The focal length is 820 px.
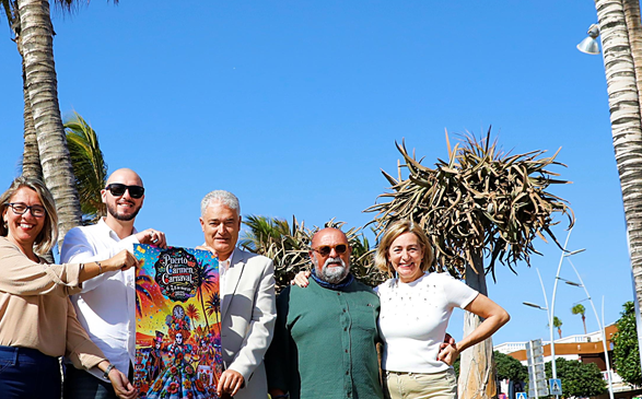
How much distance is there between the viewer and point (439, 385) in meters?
4.16

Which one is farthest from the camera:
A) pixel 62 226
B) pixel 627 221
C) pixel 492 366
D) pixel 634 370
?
pixel 634 370

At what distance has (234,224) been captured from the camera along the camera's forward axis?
4108mm

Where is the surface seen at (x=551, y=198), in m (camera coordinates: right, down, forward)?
(1.84, 0.00, 6.81)

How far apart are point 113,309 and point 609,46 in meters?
6.95

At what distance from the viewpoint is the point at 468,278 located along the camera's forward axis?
6881 mm

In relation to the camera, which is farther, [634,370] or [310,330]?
[634,370]

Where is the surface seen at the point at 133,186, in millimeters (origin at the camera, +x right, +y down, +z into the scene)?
(-913, -63, 3914)

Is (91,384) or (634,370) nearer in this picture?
(91,384)

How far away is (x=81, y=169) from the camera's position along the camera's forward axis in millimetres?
17099

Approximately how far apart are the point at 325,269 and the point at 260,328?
1.76 ft

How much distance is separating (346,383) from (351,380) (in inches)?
1.3

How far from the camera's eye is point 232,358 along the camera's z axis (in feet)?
13.0

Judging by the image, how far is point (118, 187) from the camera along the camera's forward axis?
3.89 meters

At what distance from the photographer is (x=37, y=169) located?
13.6 meters

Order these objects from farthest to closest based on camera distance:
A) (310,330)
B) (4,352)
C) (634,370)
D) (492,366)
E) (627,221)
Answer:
(634,370) > (627,221) > (492,366) > (310,330) > (4,352)

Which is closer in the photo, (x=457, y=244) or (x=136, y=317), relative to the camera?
(x=136, y=317)

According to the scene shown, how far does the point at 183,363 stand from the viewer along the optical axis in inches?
143

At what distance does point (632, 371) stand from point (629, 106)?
922 inches

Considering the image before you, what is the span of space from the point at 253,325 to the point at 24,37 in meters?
3.70

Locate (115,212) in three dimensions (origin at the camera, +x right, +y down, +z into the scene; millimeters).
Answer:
(-997, 64, 3879)

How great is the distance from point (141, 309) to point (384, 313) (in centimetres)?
136

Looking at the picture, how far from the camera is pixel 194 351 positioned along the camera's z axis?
3.69 meters
